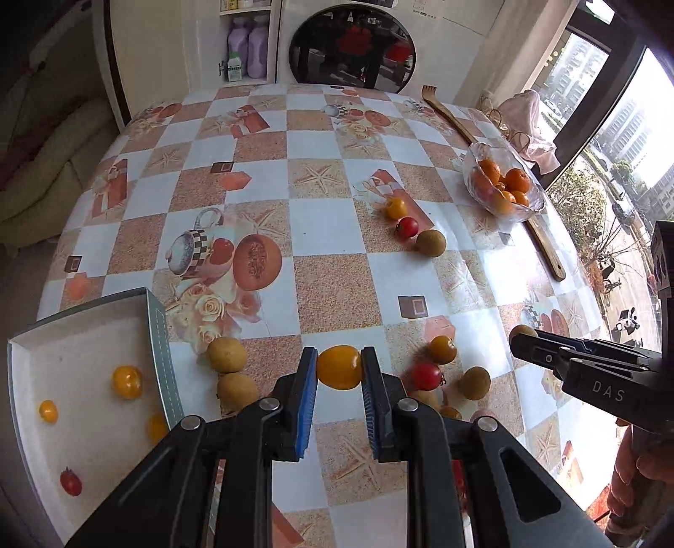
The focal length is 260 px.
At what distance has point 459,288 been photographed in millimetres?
227

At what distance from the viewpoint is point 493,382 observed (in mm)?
191

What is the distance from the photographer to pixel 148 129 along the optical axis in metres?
0.265

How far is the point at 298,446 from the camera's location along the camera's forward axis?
0.208 ft

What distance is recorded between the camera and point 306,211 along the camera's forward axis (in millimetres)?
235

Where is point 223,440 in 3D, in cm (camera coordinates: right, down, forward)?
(-3.4, 4.5, 6.2)

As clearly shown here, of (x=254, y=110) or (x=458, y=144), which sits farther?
(x=458, y=144)

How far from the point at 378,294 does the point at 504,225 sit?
0.706ft

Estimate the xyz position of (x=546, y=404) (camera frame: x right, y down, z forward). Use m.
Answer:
(0.217, 0.122, 0.187)

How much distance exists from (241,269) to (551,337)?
10.17 inches

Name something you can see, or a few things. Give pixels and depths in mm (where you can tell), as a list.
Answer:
- white tray (80,337)
- yellow tomato (442,349): 179 mm
- red tomato (426,376): 169 mm

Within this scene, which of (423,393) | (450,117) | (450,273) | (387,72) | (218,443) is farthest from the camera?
(387,72)

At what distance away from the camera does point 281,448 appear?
6.1cm

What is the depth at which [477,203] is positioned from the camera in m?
0.289

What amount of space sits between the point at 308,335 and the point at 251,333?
0.138ft

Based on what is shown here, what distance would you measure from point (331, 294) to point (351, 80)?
6.824 feet

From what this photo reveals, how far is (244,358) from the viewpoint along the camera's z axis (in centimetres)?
15.7

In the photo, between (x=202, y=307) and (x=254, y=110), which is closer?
(x=202, y=307)
